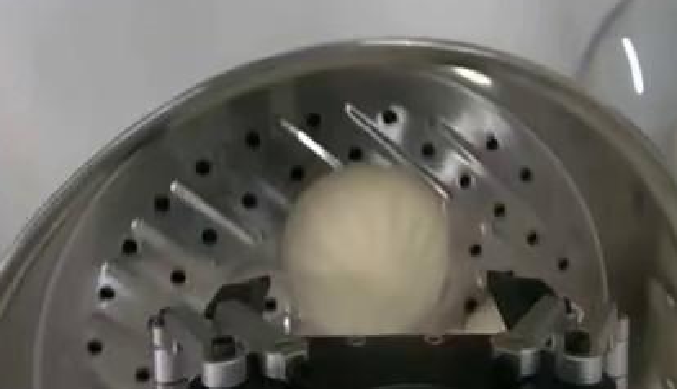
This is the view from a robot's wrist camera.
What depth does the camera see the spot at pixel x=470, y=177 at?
Approximately 10.3 inches.

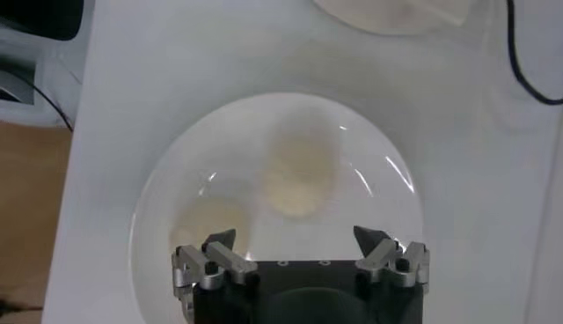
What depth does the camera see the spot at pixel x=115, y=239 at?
Approximately 11.4 inches.

